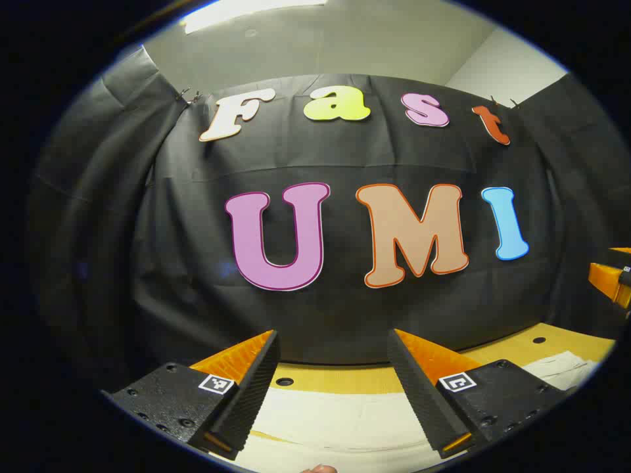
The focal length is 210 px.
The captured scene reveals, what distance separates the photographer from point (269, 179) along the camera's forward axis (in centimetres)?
56.8

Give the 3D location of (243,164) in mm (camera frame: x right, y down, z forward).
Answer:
(-224, -249, 586)

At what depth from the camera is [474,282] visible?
1.547ft

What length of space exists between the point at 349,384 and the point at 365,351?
0.131m

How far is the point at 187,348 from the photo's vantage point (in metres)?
0.556

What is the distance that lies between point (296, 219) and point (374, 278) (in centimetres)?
26.3

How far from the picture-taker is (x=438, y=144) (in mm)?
558

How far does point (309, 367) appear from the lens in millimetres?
516

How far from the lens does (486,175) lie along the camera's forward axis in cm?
53.9

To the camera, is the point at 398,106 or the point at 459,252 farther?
the point at 398,106

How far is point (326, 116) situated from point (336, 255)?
0.510 m

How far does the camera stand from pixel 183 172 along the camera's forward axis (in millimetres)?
602

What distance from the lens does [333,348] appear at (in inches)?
20.15

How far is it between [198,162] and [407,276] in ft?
2.540

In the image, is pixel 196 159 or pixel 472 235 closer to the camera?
pixel 472 235

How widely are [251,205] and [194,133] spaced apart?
1.565ft

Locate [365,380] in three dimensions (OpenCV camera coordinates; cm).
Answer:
(11.8, 42.3, 41.4)

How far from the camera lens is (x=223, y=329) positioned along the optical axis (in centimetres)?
55.8

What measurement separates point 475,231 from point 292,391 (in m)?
0.729

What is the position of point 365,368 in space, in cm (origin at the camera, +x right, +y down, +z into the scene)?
(13.3, 42.6, 47.3)

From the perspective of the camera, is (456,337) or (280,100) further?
(280,100)
